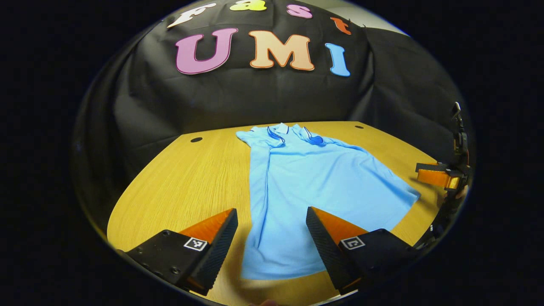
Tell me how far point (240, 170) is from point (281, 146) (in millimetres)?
158

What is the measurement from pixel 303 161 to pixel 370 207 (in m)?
0.200

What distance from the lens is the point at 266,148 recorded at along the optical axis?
0.383 m

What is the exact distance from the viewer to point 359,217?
0.531 ft

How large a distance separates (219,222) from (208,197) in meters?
0.129

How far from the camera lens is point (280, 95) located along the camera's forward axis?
590 millimetres

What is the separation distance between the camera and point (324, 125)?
0.608 metres

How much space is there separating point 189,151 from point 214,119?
0.262 metres

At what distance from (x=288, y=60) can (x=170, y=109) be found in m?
0.630

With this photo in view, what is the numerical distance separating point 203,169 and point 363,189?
359mm

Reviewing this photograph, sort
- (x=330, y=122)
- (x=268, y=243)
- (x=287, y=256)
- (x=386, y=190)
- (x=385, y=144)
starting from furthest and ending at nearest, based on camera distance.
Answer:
(x=330, y=122) > (x=385, y=144) > (x=386, y=190) > (x=268, y=243) > (x=287, y=256)

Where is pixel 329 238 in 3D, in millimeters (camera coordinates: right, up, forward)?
(44, -73, 81)

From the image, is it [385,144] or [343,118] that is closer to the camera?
[385,144]

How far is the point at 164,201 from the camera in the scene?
7.53 inches

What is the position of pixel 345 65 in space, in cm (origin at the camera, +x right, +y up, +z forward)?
(43.3, 61.2, 54.0)

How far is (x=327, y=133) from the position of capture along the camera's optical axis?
0.505 meters

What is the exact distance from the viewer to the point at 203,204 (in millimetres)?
201

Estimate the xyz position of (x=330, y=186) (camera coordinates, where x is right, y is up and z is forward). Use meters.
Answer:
(0.111, -0.065, 0.238)

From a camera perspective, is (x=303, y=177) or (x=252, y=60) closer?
(x=303, y=177)

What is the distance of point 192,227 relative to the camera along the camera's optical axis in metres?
0.090

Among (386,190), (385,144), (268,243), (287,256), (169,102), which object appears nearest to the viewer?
(287,256)

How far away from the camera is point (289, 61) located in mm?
502
